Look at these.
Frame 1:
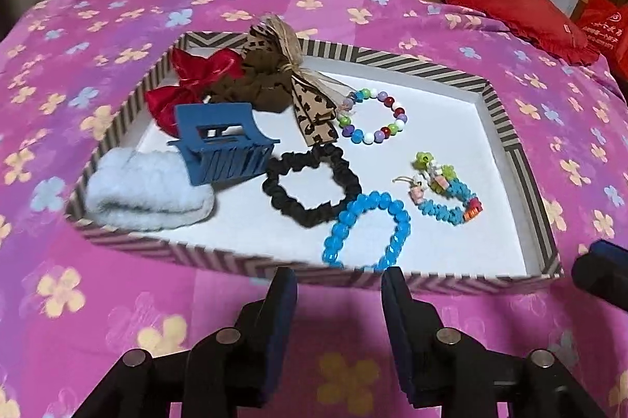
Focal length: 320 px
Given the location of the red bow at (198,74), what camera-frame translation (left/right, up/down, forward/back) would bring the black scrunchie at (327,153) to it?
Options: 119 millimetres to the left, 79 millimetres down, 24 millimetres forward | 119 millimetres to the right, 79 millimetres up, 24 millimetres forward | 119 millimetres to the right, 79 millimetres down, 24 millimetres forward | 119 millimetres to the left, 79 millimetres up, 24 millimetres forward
119 millimetres to the left, 79 millimetres up, 24 millimetres forward

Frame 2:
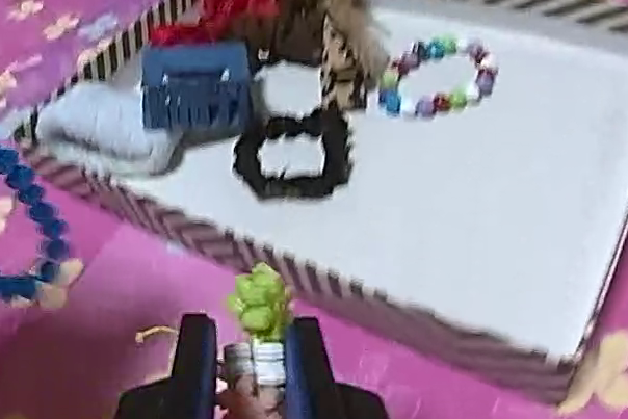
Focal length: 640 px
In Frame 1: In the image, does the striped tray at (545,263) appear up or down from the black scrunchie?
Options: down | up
down

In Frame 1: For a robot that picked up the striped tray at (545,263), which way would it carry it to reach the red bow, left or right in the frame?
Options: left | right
left

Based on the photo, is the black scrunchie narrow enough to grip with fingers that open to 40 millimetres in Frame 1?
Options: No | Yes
No

